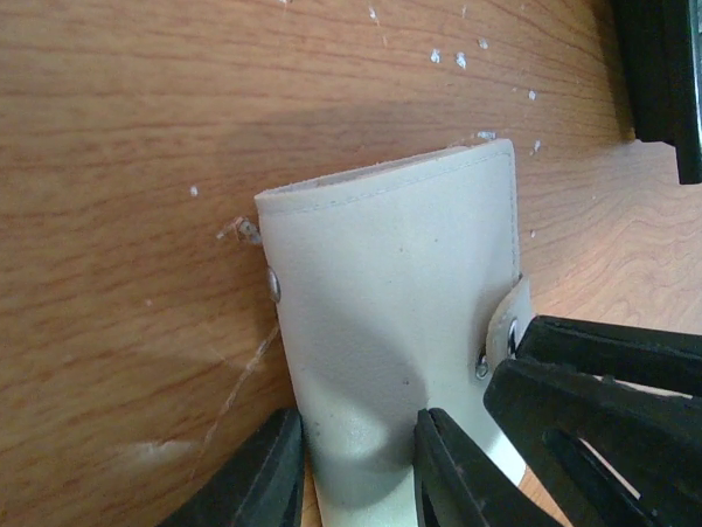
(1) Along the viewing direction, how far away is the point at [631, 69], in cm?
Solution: That's 22.2 centimetres.
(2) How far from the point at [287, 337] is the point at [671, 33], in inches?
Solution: approx 8.0 inches
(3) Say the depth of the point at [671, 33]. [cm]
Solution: Maybe 18.5 centimetres.
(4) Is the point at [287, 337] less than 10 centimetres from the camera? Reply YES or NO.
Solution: YES
